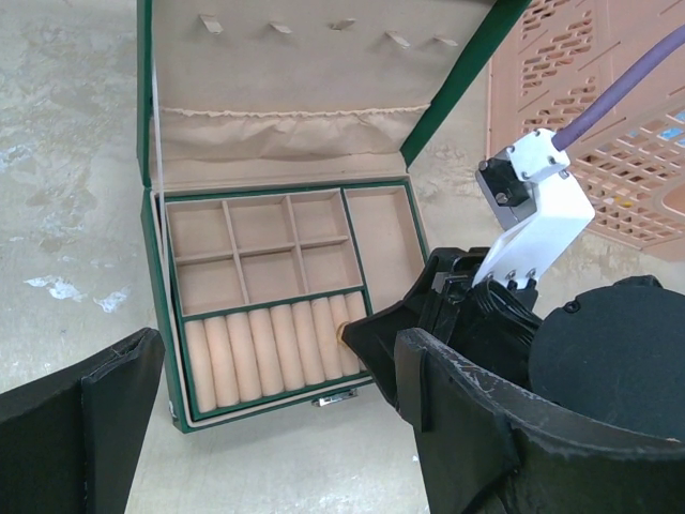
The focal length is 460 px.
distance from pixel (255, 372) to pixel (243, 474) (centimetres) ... 9.5
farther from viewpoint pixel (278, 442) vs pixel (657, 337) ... pixel (278, 442)
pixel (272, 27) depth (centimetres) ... 26.0
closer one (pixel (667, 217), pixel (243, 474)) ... pixel (243, 474)
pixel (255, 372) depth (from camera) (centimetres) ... 32.1
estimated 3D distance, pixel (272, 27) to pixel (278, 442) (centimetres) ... 30.2
